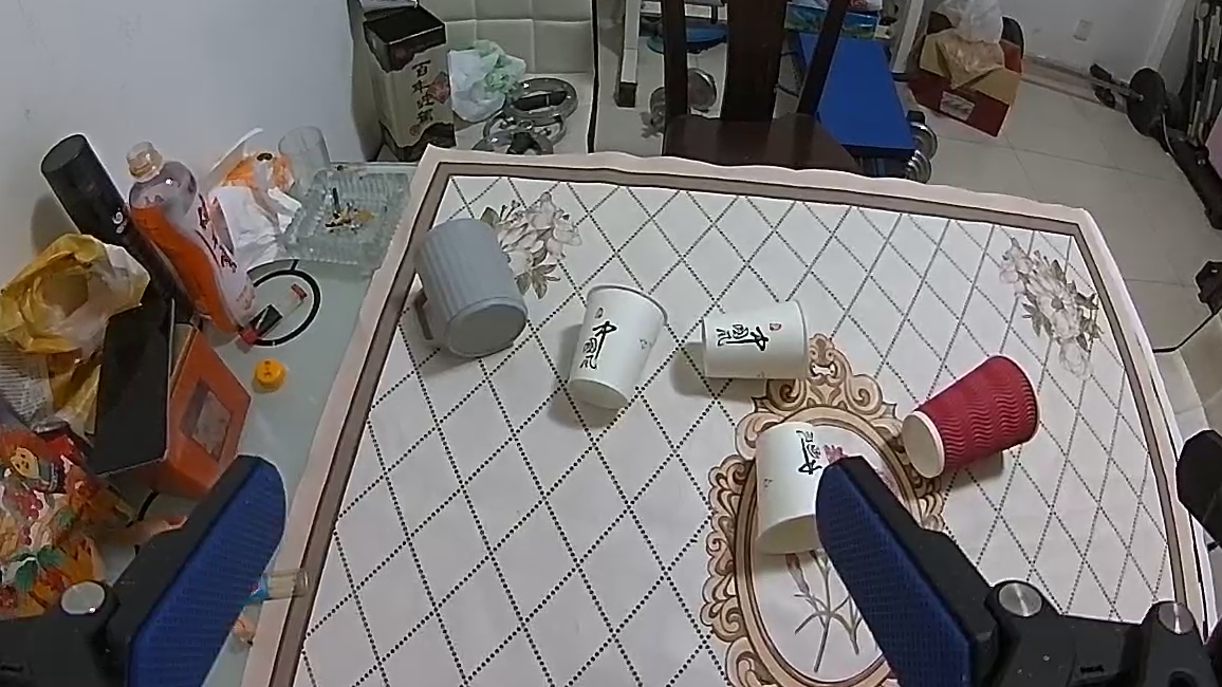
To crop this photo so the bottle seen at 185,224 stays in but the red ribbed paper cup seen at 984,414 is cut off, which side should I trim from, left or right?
right
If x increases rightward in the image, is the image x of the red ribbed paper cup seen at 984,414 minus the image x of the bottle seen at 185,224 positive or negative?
positive
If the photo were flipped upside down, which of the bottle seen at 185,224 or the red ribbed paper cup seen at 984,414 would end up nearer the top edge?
the red ribbed paper cup
